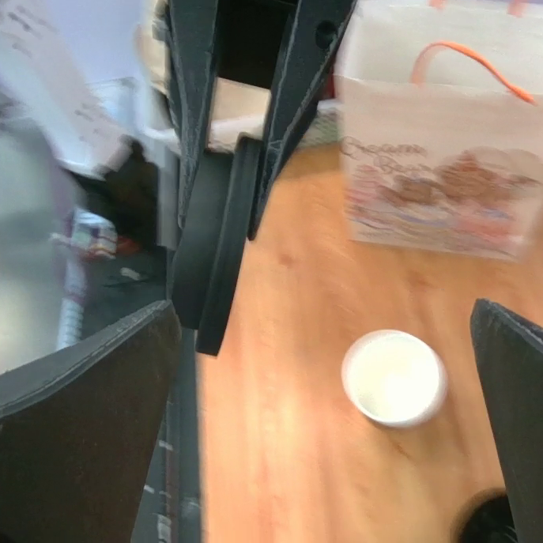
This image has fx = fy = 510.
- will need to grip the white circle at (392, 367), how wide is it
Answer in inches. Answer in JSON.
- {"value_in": 3.9}
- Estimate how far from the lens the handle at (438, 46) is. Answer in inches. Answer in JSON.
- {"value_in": 19.6}
